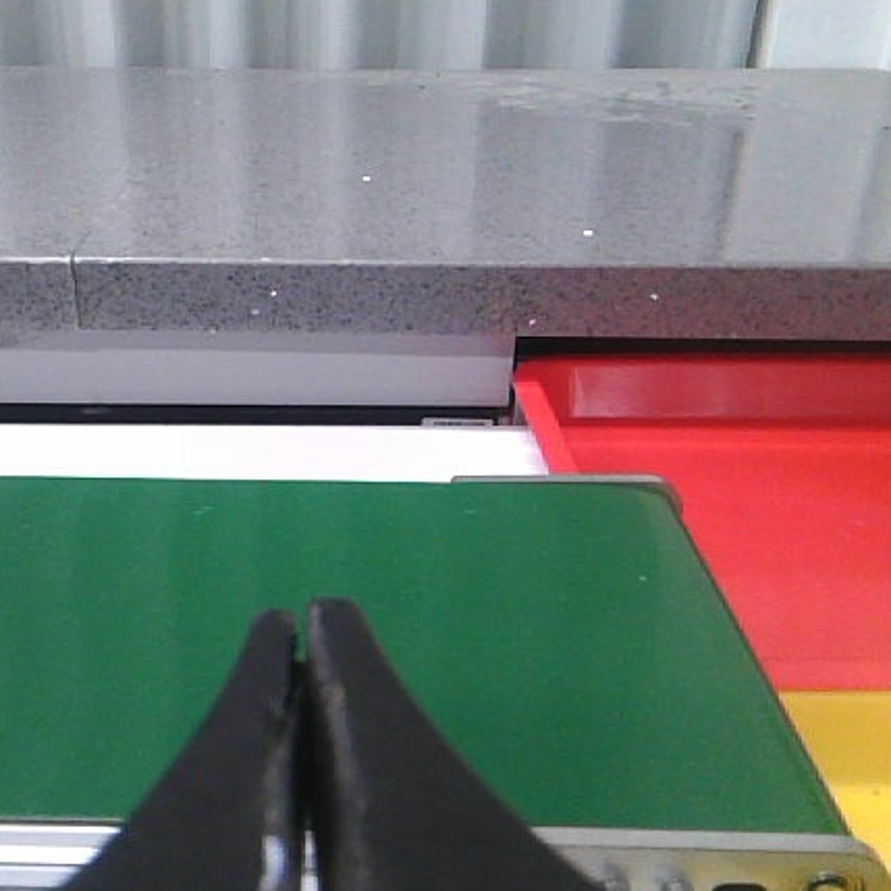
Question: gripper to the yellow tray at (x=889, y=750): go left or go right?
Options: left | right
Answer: right

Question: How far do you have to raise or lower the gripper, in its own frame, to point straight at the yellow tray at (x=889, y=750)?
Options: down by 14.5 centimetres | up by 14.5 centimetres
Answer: down by 14.5 centimetres

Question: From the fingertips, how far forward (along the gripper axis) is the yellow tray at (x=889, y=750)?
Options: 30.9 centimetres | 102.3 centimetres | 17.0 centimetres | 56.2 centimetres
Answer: 17.0 centimetres

